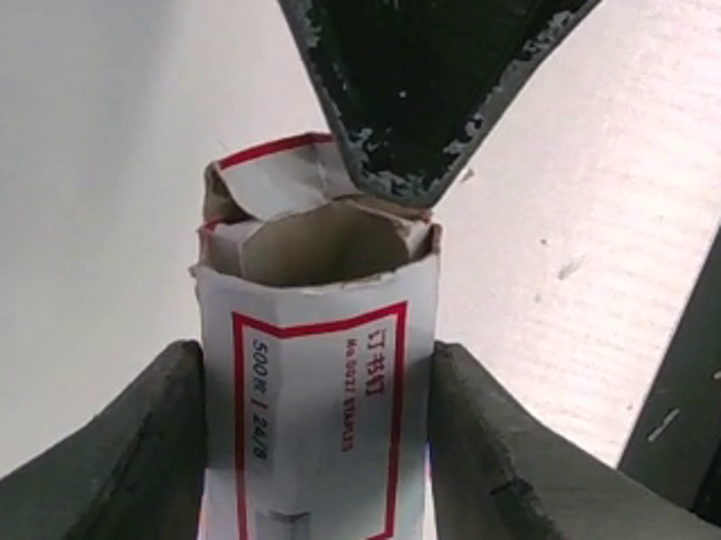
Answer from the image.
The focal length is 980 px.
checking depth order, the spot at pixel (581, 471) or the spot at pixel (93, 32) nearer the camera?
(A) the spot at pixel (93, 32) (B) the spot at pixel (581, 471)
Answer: B
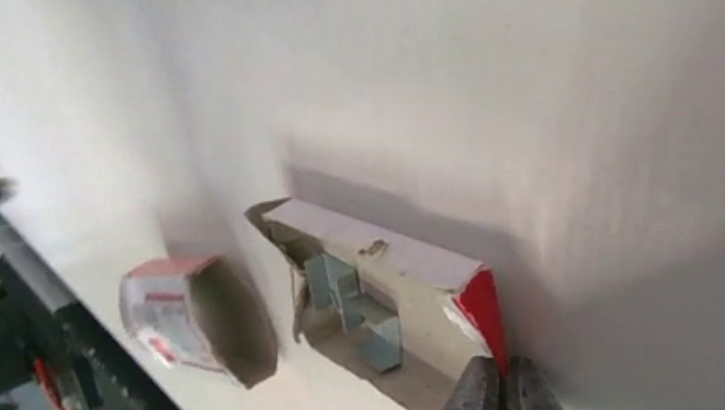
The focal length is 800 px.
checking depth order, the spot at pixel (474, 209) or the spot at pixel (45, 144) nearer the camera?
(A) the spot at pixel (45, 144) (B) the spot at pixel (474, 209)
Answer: B
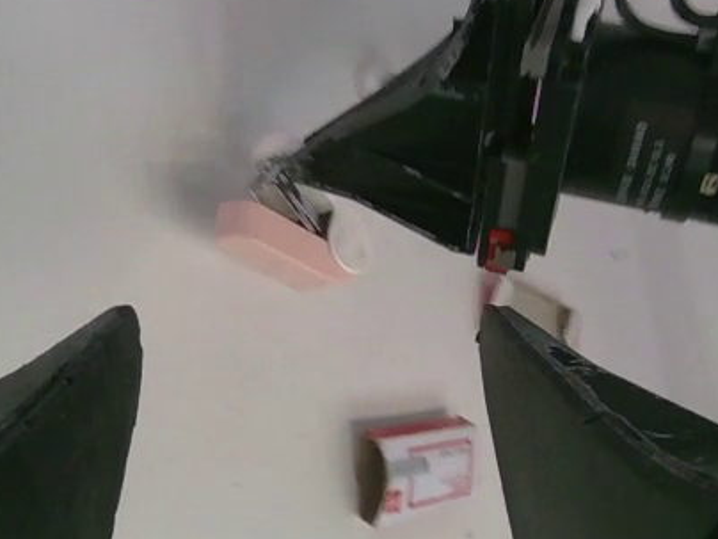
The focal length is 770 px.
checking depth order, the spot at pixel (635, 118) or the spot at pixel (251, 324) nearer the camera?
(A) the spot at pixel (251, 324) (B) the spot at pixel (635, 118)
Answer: B
